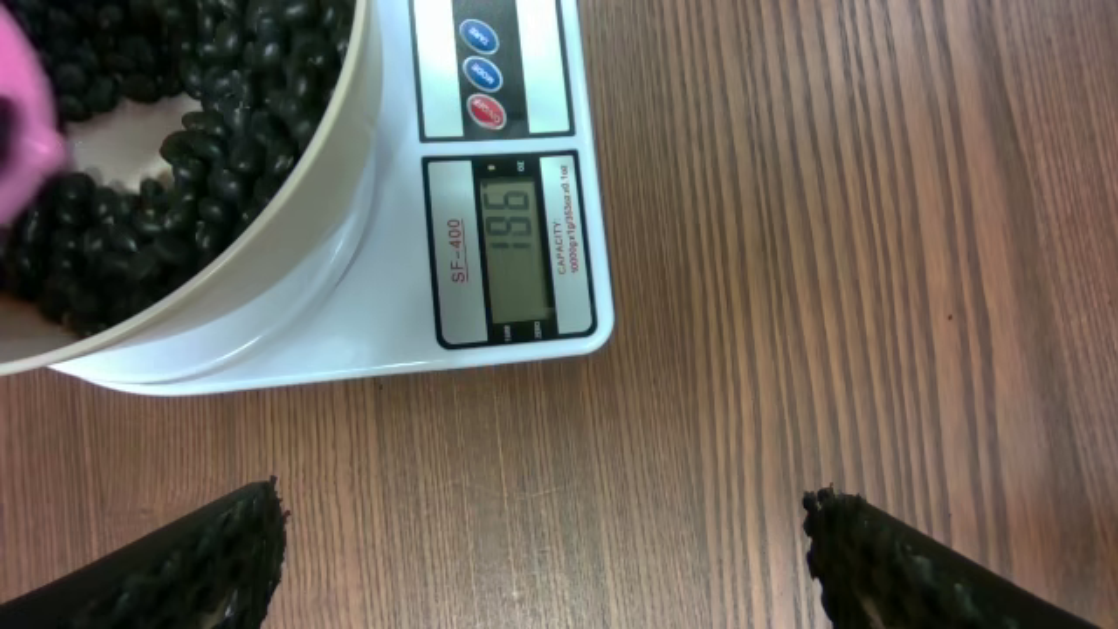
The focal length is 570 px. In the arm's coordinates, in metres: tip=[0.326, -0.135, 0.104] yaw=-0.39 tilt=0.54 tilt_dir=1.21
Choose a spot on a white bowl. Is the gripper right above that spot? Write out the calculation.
White bowl: pixel (301, 217)
Spot straight below the gripper: (562, 431)
Gap right in the picture ≈ -0.059 m
Gap up in the picture ≈ 0.058 m
Picture right, in the arm's axes = (cos(yaw), sin(yaw)) = (cos(-0.39), sin(-0.39)) = (0.925, -0.380)
Picture up, in the arm's axes = (-sin(yaw), cos(yaw)) = (0.380, 0.925)
Move = gap right × picture right + gap up × picture up = -0.059 × (0.925, -0.380) + 0.058 × (0.380, 0.925) = (-0.033, 0.076) m
Target = tip + move = (0.326, -0.135) + (-0.033, 0.076) = (0.293, -0.059) m
Distance to move = √((-0.033)² + 0.076²) = 0.083 m
Lined up (within 0.02 m)? 0.083 ≥ 0.02, so no
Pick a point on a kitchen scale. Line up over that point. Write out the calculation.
Kitchen scale: pixel (456, 278)
Spot straight below the gripper: (562, 431)
Gap right in the picture ≈ -0.038 m
Gap up in the picture ≈ 0.055 m
Picture right, in the arm's axes = (cos(yaw), sin(yaw)) = (cos(-0.39), sin(-0.39)) = (0.925, -0.380)
Picture up, in the arm's axes = (-sin(yaw), cos(yaw)) = (0.380, 0.925)
Move = gap right × picture right + gap up × picture up = -0.038 × (0.925, -0.380) + 0.055 × (0.380, 0.925) = (-0.014, 0.065) m
Target = tip + move = (0.326, -0.135) + (-0.014, 0.065) = (0.312, -0.070) m
Distance to move = √((-0.014)² + 0.065²) = 0.066 m
Lined up already (within 0.02 m)? 0.066 ≥ 0.02, so no
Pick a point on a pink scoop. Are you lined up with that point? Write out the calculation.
Pink scoop: pixel (37, 149)
Spot straight below the gripper: (562, 431)
Gap right in the picture ≈ -0.157 m
Gap up in the picture ≈ 0.087 m
Picture right, in the arm's axes = (cos(yaw), sin(yaw)) = (cos(-0.39), sin(-0.39)) = (0.925, -0.380)
Picture up, in the arm's axes = (-sin(yaw), cos(yaw)) = (0.380, 0.925)
Move = gap right × picture right + gap up × picture up = -0.157 × (0.925, -0.380) + 0.087 × (0.380, 0.925) = (-0.112, 0.140) m
Target = tip + move = (0.326, -0.135) + (-0.112, 0.140) = (0.214, 0.005) m
Distance to move = √((-0.112)² + 0.140²) = 0.179 m
Lined up (within 0.02 m)? 0.179 ≥ 0.02, so no
